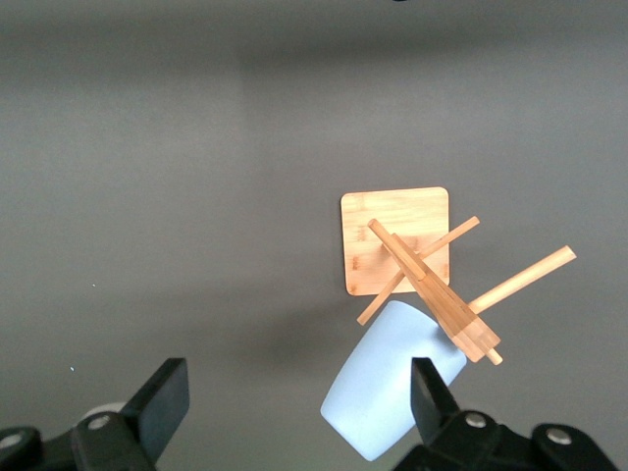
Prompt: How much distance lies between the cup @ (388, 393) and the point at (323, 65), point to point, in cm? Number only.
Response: 46.0

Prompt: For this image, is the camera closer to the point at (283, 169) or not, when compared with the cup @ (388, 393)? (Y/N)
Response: N

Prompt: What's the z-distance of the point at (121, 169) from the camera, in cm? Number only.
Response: 58.2

